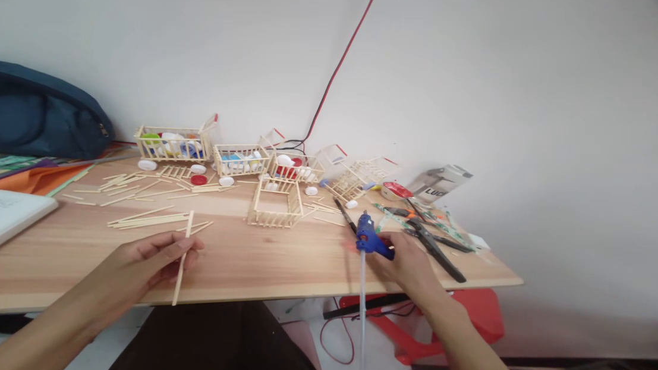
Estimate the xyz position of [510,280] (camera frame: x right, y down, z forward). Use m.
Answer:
(0.403, 0.291, 0.523)

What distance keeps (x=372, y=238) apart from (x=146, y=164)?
0.48m

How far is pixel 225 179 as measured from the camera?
0.38 m

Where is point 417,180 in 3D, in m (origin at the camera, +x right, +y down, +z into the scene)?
(0.290, -0.019, 0.718)

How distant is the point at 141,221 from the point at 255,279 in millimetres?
214

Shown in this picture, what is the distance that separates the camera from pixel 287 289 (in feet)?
0.88

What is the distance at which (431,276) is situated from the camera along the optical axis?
1.016 feet

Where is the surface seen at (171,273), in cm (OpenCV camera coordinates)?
(-19.7, 15.0, 20.0)

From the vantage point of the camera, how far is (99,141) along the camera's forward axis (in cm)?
26.6

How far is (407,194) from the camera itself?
0.68 metres

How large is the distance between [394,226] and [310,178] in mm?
264

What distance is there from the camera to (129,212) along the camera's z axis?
0.809 ft

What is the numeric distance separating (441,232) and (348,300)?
0.73 meters

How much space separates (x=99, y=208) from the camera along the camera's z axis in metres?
0.23

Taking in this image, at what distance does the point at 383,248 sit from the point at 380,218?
175 millimetres

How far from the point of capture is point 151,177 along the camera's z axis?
31.6 centimetres

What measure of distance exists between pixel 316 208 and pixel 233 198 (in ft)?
0.63

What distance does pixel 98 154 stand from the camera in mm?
280
